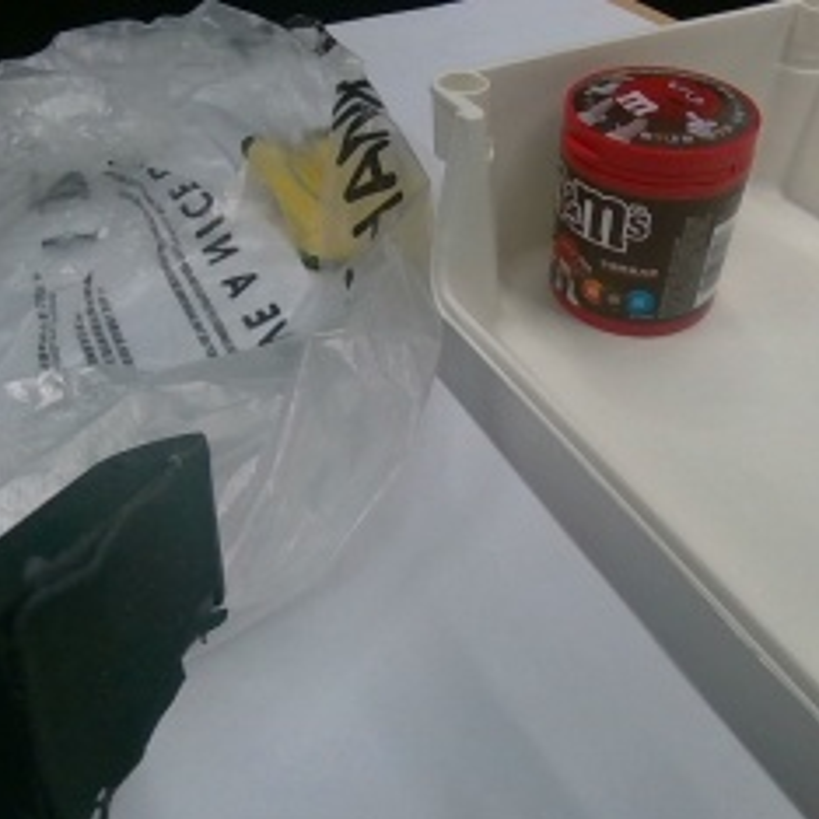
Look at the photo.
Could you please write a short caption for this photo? A clear plastic bag lies beside a white tray holding a red and brown M&M's container.
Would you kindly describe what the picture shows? On a white surface, a crumpled clear plastic bag with black lettering and something yellow showing through it sits next to a white tray with a red-lidded M&M's container inside, while a dark green object juts in at the lower left.
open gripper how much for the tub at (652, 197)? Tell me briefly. roughly 6 cm
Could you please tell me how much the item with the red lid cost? I'm sorry, but I can't tell its price from the photo.
